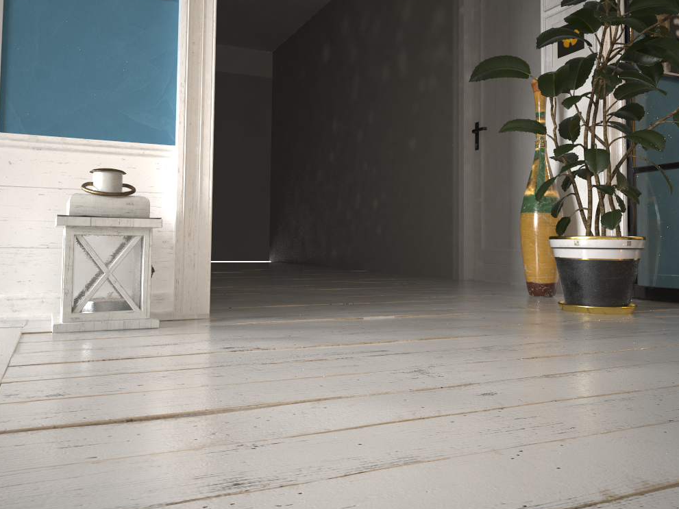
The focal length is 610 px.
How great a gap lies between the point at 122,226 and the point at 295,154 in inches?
236

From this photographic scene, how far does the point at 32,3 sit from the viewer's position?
6.37ft

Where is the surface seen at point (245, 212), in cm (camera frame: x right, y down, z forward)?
(-131, -58, 843)

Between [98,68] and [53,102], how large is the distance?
0.61 feet

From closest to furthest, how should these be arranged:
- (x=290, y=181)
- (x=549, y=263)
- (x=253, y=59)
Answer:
(x=549, y=263), (x=290, y=181), (x=253, y=59)

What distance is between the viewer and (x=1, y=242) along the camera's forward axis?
1.93 metres

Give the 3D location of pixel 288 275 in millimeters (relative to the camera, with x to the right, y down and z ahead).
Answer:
(-405, 165, 4796)

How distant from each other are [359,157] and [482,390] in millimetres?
5043

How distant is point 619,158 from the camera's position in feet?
9.90

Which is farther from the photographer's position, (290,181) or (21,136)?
(290,181)

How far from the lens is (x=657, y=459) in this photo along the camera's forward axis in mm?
743

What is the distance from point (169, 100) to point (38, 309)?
83 centimetres

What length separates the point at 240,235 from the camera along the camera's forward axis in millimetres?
8408

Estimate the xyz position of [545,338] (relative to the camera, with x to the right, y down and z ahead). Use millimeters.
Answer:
(570, 232, 1703)

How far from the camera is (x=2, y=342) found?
152 cm

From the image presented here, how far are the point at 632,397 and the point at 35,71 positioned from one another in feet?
6.37

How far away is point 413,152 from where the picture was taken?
5.07m

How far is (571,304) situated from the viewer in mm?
2409

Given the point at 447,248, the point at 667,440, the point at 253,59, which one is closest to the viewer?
the point at 667,440

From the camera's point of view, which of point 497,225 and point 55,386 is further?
point 497,225

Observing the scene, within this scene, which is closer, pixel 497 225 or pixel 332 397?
pixel 332 397

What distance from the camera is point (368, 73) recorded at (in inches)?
228

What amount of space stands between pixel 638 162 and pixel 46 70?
2.66 metres
